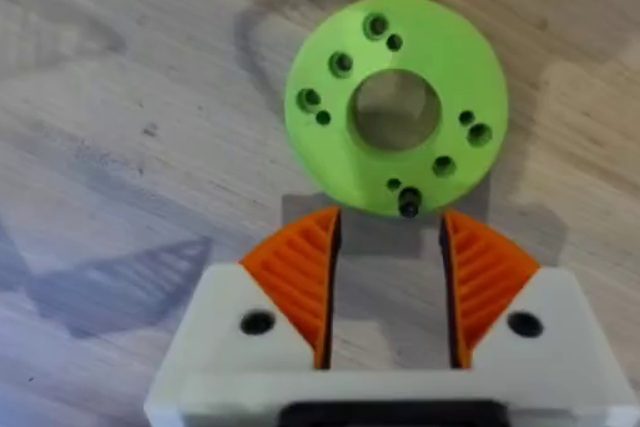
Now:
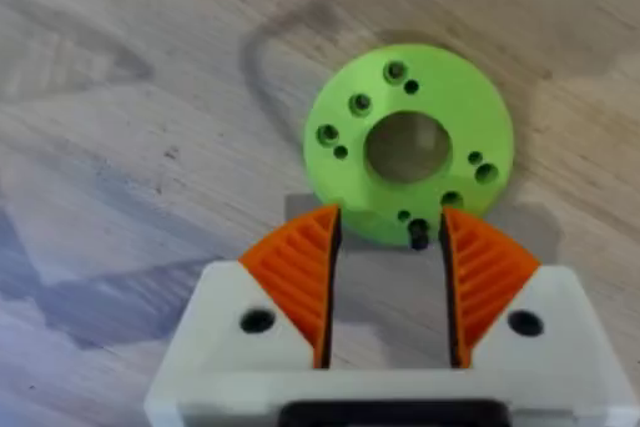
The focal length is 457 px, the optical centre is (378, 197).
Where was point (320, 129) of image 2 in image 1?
[300, 93]
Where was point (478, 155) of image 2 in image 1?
[470, 114]
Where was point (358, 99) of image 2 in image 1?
[339, 59]
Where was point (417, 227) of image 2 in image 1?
[408, 194]
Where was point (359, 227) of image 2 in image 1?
[347, 197]
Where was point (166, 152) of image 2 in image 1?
[145, 130]
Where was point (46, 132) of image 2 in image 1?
[20, 114]
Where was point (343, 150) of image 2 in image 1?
[326, 115]
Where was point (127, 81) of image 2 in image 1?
[99, 55]
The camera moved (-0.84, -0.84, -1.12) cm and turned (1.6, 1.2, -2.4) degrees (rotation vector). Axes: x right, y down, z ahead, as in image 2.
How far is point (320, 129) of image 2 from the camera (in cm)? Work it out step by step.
Match in image 1: (300, 93)
Lens distortion: small
With the camera's turn undone = (300, 93) rotated by (-1.6, -1.2, 2.4) degrees = (295, 103)
Parallax in y = 103 - 129 = -26 px
Pixels from centre = 103 - 197 = -94 px
Depth = (focal length × move down - pixels from centre × move ahead) / parallax = (457 × (-0.84) - (-94) × (-1.12)) / (-26) = (-383.88 - 105.28) / (-26) = -489.16 / (-26) = 18.8 cm
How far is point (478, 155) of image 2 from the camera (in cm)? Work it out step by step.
Match in image 1: (470, 114)
Lens distortion: small
With the camera's turn undone = (470, 114) rotated by (-1.6, -1.2, 2.4) degrees = (463, 131)
Parallax in y = 131 - 155 = -24 px
Pixels from centre = 131 - 197 = -66 px
Depth = (focal length × move down - pixels from centre × move ahead) / parallax = (457 × (-0.84) - (-66) × (-1.12)) / (-24) = (-383.88 - 73.92) / (-24) = -457.8 / (-24) = 19.1 cm
